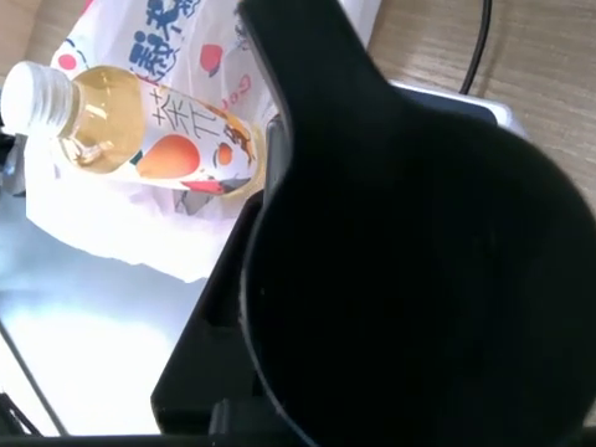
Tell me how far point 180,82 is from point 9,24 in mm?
487

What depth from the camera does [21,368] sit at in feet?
6.826

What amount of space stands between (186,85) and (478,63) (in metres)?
0.259

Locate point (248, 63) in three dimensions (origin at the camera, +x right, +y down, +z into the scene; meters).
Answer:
(-0.045, -0.146, 0.371)

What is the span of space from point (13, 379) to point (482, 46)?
2.505m

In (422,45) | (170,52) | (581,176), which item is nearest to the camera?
(581,176)

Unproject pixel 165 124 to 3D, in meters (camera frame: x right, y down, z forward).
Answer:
(-0.087, -0.065, 0.267)

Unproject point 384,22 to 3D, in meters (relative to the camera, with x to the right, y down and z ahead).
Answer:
(0.066, -0.154, 0.310)

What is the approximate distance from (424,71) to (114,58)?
0.242 meters

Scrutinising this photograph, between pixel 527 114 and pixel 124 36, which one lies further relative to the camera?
pixel 124 36

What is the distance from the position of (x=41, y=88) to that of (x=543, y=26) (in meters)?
0.300

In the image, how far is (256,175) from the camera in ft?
1.096

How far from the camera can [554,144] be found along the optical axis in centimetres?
23.8

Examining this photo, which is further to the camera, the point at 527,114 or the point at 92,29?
the point at 92,29

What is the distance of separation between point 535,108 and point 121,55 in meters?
0.310

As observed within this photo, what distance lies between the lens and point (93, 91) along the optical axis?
24.5 cm

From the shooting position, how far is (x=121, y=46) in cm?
32.6

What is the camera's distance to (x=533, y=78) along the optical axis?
0.825ft

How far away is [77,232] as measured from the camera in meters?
0.335

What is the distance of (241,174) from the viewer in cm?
33.1

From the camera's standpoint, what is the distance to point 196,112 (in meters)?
0.294

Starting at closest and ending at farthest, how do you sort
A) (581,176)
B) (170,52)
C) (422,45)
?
(581,176) → (422,45) → (170,52)

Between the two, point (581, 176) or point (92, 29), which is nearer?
point (581, 176)
